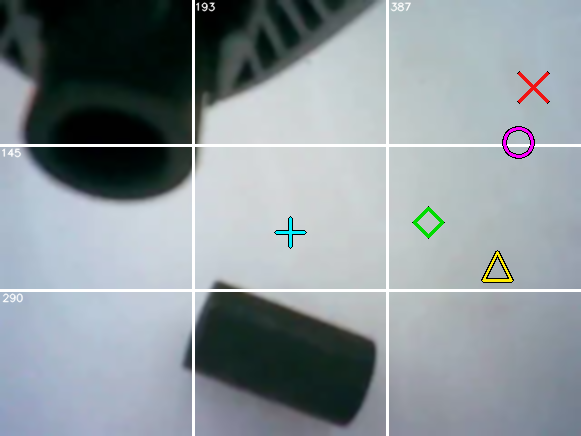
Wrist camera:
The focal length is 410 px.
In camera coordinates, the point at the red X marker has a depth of 18.8 centimeters.
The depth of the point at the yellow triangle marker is 22.2 centimeters.
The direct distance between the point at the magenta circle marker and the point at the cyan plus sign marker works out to 12.1 centimeters.
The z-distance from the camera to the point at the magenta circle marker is 19.8 centimeters.
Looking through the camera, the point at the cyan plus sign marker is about 22.6 centimeters away.
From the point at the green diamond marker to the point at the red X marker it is 7.8 centimeters.
